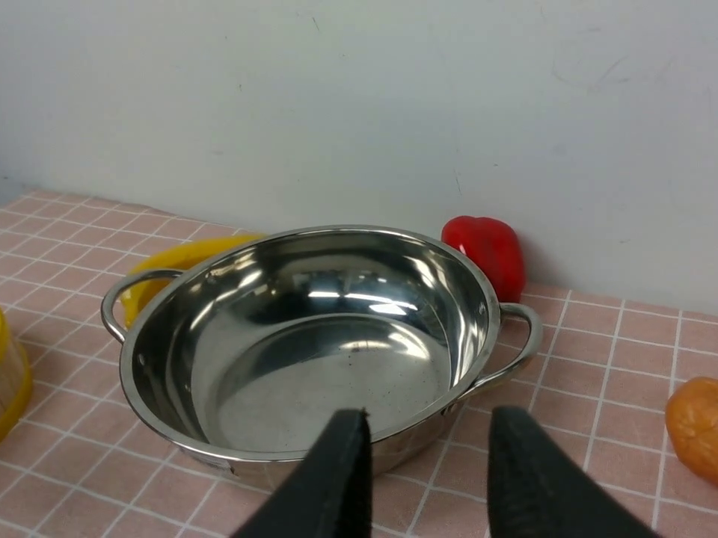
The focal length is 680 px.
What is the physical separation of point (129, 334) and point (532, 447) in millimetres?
471

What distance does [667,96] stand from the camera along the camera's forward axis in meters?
0.504

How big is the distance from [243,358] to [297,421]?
91 mm

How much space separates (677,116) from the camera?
1.665ft

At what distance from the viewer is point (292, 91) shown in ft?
2.206

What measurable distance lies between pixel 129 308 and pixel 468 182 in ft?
1.140

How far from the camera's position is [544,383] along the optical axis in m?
0.525

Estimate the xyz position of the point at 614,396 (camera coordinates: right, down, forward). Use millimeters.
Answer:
(194, 97, 504)

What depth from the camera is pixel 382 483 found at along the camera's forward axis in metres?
0.464

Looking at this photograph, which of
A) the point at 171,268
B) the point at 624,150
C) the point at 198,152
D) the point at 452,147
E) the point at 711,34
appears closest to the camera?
the point at 711,34

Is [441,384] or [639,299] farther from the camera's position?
[639,299]

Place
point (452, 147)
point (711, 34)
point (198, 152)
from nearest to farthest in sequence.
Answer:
1. point (711, 34)
2. point (452, 147)
3. point (198, 152)

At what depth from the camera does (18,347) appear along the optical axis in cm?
60.1

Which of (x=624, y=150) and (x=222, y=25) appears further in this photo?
(x=222, y=25)

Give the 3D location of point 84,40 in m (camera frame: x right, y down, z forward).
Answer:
(-0.299, -0.250, 0.773)

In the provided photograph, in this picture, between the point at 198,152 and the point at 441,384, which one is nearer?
the point at 441,384

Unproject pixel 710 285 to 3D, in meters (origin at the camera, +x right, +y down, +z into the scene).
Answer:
(0.302, 0.014, 0.567)

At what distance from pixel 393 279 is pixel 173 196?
36.2 cm

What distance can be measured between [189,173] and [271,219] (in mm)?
113

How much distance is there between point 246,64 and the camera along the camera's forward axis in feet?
2.239

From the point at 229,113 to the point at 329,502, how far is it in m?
0.685

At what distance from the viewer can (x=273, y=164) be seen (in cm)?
73.8

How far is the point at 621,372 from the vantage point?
1.723 ft
